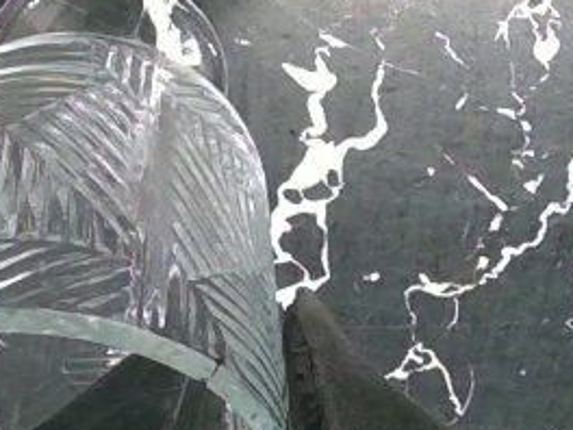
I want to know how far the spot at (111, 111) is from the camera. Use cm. That's 12.5 cm.
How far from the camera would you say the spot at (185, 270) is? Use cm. The camera is 10.6 cm from the spot at (185, 270).
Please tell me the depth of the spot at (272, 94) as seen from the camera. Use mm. Close to 208 mm.
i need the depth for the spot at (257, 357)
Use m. Somewhere near 0.106 m.
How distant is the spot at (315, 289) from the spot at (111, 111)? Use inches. I get 5.4 in.
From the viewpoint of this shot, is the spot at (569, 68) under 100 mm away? no
